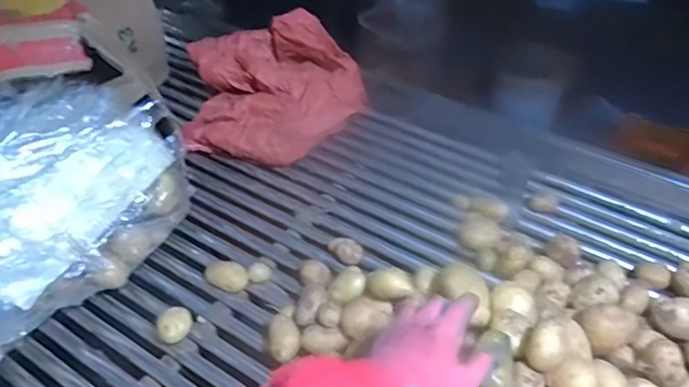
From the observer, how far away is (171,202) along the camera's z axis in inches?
27.15

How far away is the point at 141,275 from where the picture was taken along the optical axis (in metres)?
0.694

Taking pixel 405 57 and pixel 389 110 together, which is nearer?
pixel 389 110

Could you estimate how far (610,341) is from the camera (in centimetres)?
57.4

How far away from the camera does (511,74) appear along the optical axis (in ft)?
7.260

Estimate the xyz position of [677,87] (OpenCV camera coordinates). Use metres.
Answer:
(1.280, -0.409, 2.024)

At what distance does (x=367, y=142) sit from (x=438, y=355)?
54.5cm

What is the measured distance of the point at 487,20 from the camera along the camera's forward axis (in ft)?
7.063

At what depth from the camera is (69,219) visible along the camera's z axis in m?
0.607

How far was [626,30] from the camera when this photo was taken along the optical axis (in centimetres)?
210.1

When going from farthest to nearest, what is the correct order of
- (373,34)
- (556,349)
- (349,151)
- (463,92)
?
(463,92)
(373,34)
(349,151)
(556,349)

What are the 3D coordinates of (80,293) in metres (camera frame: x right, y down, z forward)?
(-0.325, 0.123, 0.649)

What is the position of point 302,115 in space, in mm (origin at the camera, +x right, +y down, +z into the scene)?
(-68, -125, 844)

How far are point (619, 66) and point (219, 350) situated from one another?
2.084 metres

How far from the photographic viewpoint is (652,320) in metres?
0.622

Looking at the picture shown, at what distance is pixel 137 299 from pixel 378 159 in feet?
1.445

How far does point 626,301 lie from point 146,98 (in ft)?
2.137

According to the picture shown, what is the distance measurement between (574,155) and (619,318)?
34.2cm

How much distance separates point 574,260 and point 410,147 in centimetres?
34.5

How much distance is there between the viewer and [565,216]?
2.512 ft

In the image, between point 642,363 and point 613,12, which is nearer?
point 642,363

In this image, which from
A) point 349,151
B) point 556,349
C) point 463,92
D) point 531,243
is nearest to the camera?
point 556,349
